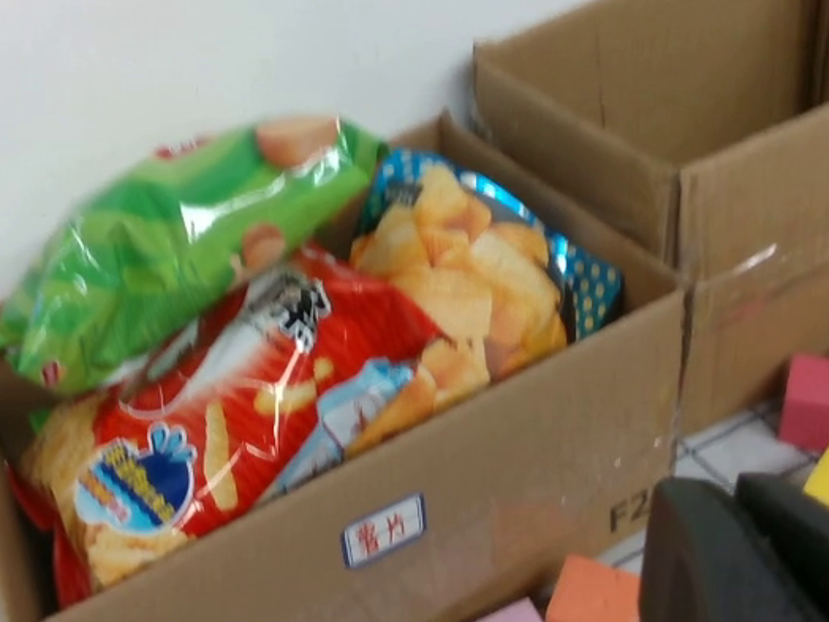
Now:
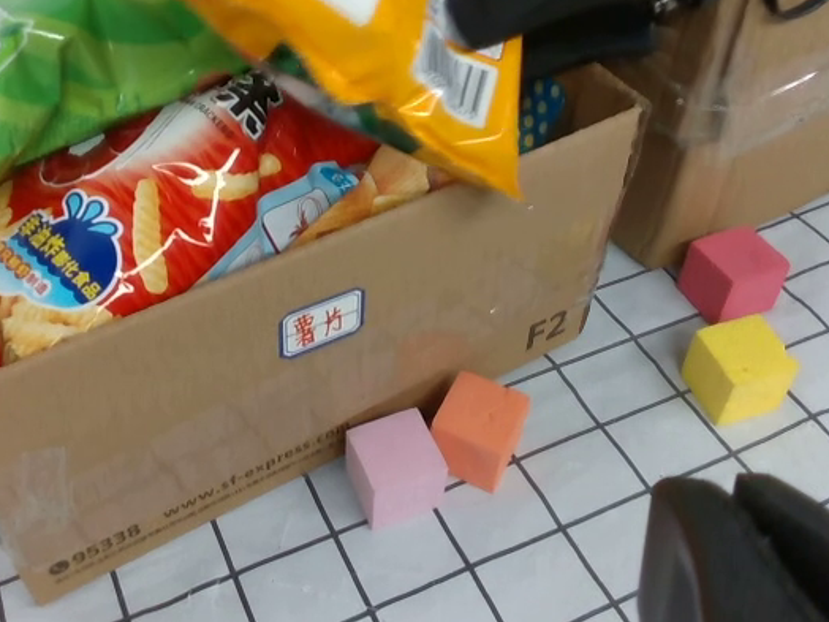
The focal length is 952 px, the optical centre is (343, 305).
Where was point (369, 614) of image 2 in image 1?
out of view
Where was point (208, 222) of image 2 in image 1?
[271, 434]
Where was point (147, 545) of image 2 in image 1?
out of view
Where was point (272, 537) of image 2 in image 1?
out of view
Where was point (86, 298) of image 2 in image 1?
[161, 521]
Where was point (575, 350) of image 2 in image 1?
hidden
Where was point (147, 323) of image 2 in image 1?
[213, 549]
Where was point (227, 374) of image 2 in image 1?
[297, 586]
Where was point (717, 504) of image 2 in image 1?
on the gripper
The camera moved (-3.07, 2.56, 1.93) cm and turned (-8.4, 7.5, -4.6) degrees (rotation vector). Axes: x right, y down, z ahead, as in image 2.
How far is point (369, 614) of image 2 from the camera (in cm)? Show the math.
Same point in image 1: out of view, so can't triangulate
Depth by eye ≈ 42.2 cm
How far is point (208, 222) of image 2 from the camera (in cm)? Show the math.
Same point in image 1: (271, 434)
Lens distortion: small
With the camera's turn undone = (271, 434) rotated by (8.4, -7.5, 4.6) degrees = (140, 283)
Disparity in x = 140 - 208 = -68 px
Pixels from centre = 140 - 343 = -203 px
Depth = (focal length · move right - pixels from centre · move ahead) / disparity = (952 · (-3.07) - (-203) · 1.93) / (-68) = (-2922.64 - (-391.79)) / (-68) = -2530.85 / (-68) = 37.2 cm
